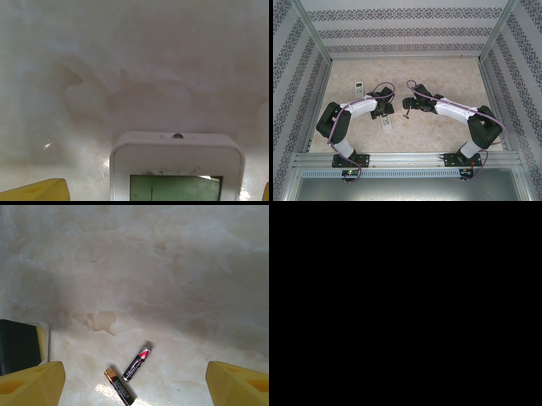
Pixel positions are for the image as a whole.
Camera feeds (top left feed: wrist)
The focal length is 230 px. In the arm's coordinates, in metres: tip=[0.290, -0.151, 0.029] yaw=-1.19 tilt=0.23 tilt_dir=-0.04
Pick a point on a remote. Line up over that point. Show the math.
Remote: at (177, 158)
Where the gripper would land: (165, 190)
Gap right in the image ≈ 0.004 m
Gap up in the image ≈ 0.013 m
Image right, in the arm's axes = (cos(yaw), sin(yaw)) = (cos(-1.19), sin(-1.19)) = (0.372, -0.928)
Image up, in the arm's axes = (-sin(yaw), cos(yaw)) = (0.928, 0.372)
Move = gap right × image right + gap up × image up = 0.004 × (0.372, -0.928) + 0.013 × (0.928, 0.372) = (0.014, 0.001) m
Goal = tip + move = (0.290, -0.151) + (0.014, 0.001) = (0.304, -0.150) m
Distance to move = √(0.014² + 0.001²) = 0.014 m
Lined up already (within 0.02 m)? 0.014 < 0.02, so yes
